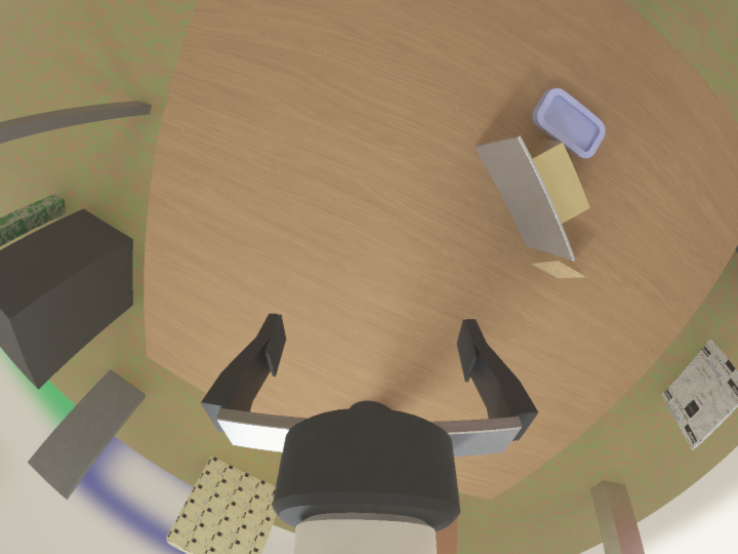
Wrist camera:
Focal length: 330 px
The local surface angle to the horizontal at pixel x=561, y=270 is 59 deg.
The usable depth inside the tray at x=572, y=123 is 1.1 cm.
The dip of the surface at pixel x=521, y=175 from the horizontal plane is 68 deg.
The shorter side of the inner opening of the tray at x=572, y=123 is 3.9 cm.
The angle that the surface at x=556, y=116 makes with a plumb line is 90 deg.
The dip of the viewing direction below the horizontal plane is 62 deg.
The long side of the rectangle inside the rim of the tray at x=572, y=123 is 7.3 cm.
